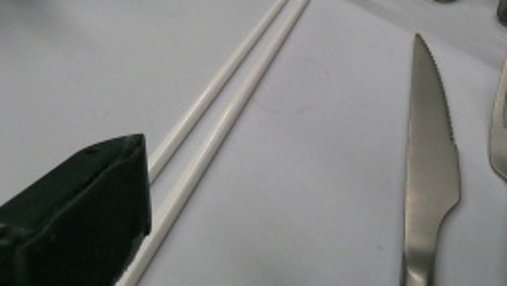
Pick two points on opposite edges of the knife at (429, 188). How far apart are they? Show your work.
Physical size ≈ 2.0 cm
Edge pixels: (406, 187), (460, 190)
Size in the image = √((460 − 406)² + (190 − 187)²) = 54 px
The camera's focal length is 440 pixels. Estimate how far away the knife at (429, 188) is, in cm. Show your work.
Distance = focal length × physical size ÷ size in the image = 440 × 2.0 ÷ 54 = 16.3 cm
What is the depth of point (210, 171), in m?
0.187
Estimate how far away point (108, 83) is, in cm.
23.3
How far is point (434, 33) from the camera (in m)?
0.231
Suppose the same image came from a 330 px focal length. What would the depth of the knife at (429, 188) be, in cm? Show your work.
Distance = focal length × physical size ÷ size in the image = 330 × 2.0 ÷ 54 = 12.2 cm
